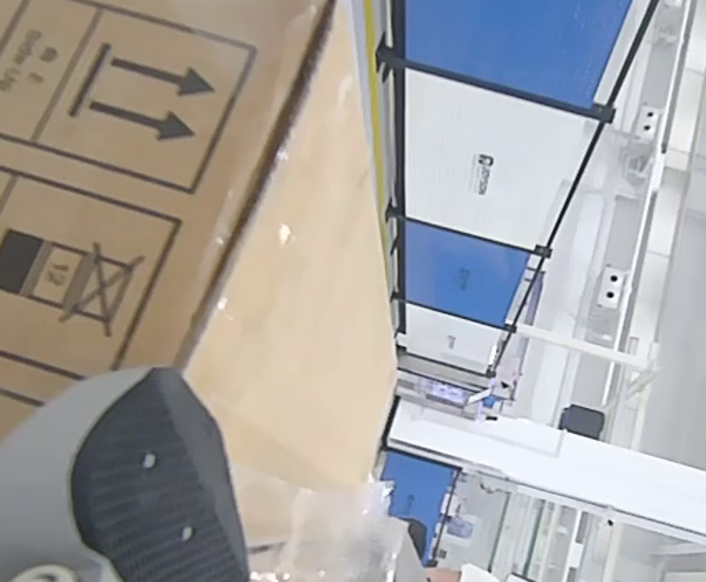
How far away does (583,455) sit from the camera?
4804 mm

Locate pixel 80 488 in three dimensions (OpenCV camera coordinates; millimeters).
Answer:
(-36, 26, 89)

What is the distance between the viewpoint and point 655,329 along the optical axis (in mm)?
6149

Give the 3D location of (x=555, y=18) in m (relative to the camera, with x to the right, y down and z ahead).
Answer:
(0.812, -1.092, 2.693)

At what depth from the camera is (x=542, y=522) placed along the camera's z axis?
20.833ft

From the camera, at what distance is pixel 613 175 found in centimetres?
635.6

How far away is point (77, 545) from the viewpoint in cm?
8.6

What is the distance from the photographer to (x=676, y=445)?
5.72 meters

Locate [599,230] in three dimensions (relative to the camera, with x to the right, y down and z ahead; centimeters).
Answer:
(241.1, -60.2, 631.3)

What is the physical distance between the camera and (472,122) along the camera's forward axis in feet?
11.07

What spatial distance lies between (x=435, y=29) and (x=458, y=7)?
6.43 inches

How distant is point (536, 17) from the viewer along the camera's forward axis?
2.73 metres

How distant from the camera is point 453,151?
3593mm
